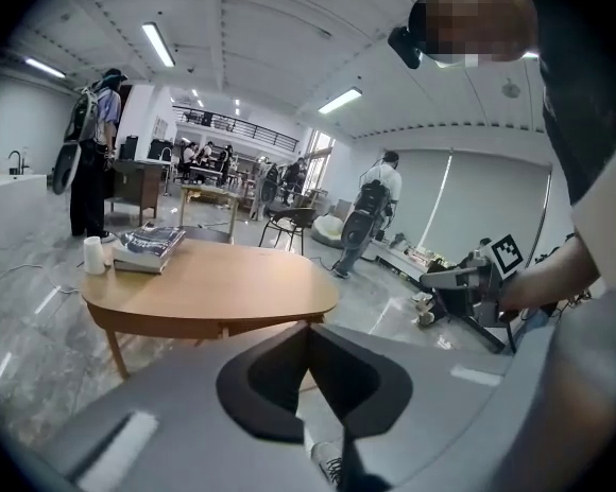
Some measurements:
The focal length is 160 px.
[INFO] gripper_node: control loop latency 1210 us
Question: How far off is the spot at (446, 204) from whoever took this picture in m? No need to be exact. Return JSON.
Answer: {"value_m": 2.3}

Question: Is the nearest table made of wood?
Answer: Yes, the nearest table looks wooden.

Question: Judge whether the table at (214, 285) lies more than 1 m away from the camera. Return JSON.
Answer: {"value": false}

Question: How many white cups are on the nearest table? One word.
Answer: One

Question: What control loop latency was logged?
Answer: 1210 us

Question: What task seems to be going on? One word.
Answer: Teleoperation

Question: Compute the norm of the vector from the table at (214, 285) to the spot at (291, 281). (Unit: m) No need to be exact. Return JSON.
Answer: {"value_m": 0.3}

